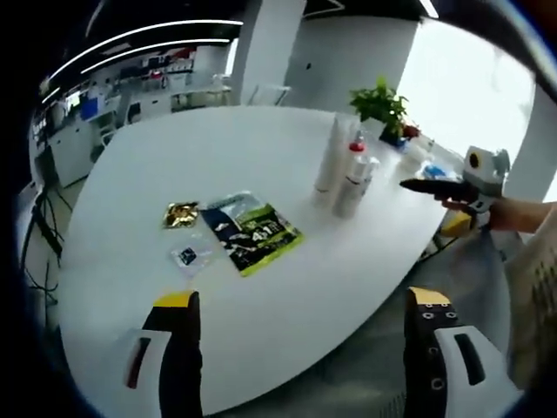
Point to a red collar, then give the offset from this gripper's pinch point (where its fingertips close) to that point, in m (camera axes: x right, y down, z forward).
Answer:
(356,147), offset (0.118, -0.179, 0.204)

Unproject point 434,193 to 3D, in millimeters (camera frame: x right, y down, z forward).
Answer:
(246, -36, 259)

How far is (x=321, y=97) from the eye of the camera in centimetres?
261.4

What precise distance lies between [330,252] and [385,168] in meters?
0.531

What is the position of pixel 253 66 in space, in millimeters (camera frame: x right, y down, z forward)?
(-619, -2117, 1967)

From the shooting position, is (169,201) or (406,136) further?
(406,136)

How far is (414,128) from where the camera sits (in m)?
1.116

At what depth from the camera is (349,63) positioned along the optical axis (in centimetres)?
201.5

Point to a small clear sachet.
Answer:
[187, 256]

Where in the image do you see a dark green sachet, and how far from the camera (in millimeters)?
(251, 233), 286 millimeters

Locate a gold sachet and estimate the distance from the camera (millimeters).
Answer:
[180,214], 280 millimeters

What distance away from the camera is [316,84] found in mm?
2555

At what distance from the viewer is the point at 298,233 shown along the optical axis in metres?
0.307

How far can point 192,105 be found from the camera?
10.760 feet

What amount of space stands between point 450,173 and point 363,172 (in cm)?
78.4

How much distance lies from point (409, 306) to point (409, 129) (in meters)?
1.450

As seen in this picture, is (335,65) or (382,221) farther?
(335,65)

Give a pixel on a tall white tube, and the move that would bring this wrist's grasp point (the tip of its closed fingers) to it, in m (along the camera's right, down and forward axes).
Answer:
[328,164], offset (0.060, -0.140, 0.198)

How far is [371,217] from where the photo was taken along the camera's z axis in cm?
38.9

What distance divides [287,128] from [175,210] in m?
0.615

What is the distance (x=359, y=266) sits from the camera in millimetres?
282

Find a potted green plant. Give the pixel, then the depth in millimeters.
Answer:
(379, 104), 833 millimeters

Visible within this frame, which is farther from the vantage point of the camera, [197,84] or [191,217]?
[197,84]
